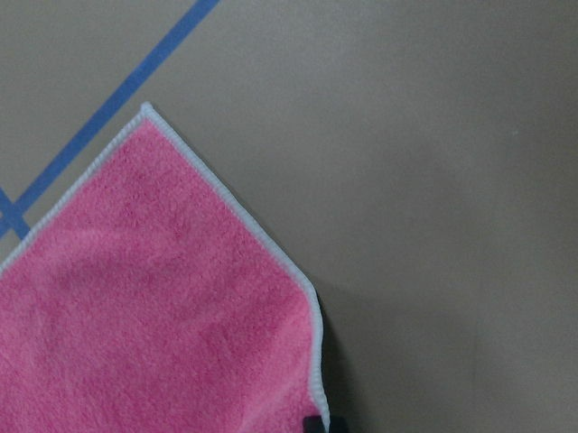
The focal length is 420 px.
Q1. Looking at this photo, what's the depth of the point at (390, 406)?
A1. 0.212 m.

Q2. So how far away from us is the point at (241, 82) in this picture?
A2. 0.230 m.

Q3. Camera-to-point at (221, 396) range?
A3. 0.229 m.

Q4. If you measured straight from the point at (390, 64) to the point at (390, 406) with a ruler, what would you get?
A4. 0.174 m.

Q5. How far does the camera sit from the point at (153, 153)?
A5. 0.241 m.

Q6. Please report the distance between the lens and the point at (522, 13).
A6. 0.199 m.

